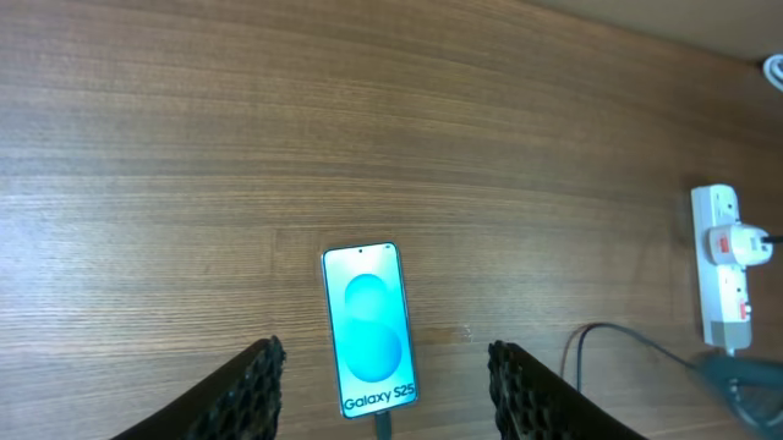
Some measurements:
[request] How far am I from the phone at (362, 268), measured at the fingertips (centimeters)? Just the number.
[reply] 25.7
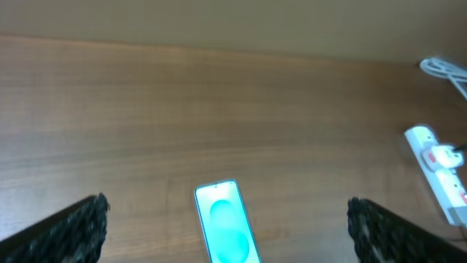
[request] How far am I from the phone at (225, 225), measured at the fingertips (centimeters)? Just the number.
[reply] 31.6
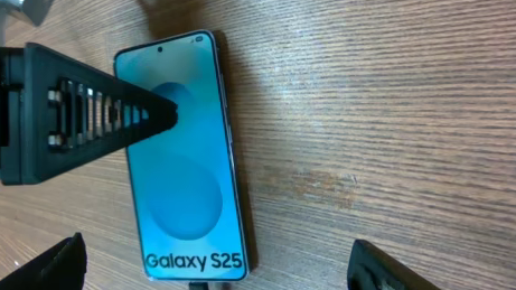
[request] How far am I from the phone at (181, 169), measured at the fingertips (centimeters)? Just the number.
[reply] 12.5
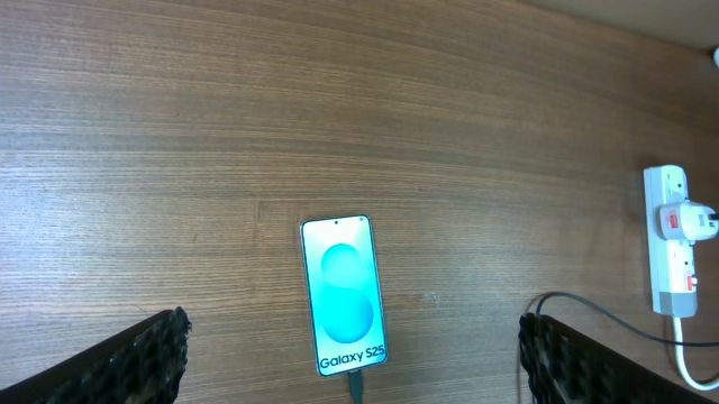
[request] How far am I from the phone at (338, 242), measured at the fingertips (centimeters)? Just the number.
[reply] 25.4
